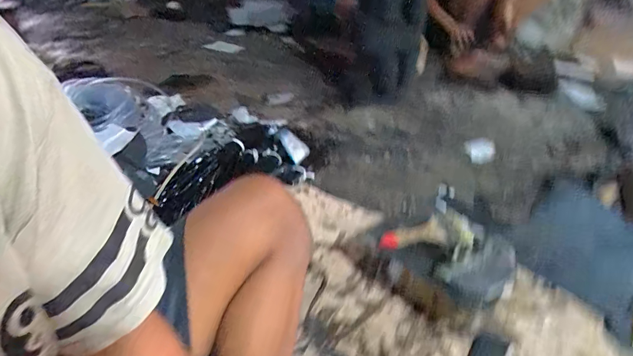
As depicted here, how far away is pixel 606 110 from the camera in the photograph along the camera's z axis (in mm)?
1617

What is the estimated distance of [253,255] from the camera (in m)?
0.425

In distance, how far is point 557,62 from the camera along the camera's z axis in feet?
5.350

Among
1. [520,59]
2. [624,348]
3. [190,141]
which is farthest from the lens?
[520,59]

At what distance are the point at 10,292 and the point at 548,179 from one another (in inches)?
47.66

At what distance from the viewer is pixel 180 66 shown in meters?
1.721

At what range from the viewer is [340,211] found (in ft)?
2.909

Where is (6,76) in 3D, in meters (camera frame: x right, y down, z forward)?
(-0.147, -0.048, 0.171)

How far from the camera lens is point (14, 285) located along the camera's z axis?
0.188 meters

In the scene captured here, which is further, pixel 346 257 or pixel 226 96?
pixel 226 96

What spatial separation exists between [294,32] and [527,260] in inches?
57.48

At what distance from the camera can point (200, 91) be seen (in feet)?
4.841

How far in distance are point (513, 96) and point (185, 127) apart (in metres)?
1.293

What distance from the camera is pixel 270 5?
1882 mm

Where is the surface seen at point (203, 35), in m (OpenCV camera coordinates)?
(-0.622, -0.784, 1.976)

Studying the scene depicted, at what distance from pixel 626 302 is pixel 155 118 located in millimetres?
1217

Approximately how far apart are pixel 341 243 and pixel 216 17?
2.050m

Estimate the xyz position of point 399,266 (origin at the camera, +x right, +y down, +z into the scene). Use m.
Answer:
(0.163, 0.173, 0.703)

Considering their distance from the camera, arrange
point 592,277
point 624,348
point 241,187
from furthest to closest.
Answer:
point 592,277 > point 624,348 > point 241,187

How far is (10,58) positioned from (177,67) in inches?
66.94

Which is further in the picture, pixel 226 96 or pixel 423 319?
pixel 226 96

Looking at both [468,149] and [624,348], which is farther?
[468,149]

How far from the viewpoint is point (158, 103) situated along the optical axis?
1.273 metres
